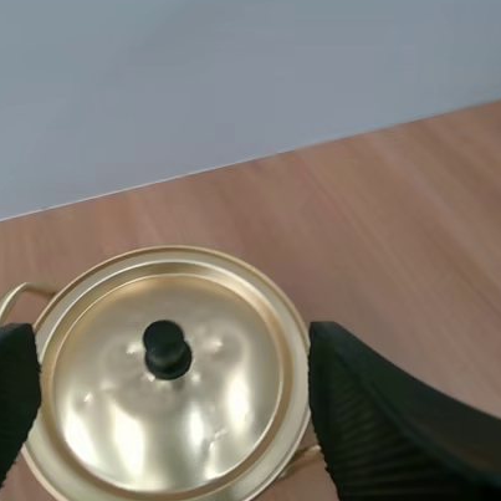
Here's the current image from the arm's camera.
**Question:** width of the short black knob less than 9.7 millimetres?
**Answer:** no

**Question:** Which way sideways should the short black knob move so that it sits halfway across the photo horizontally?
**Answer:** right

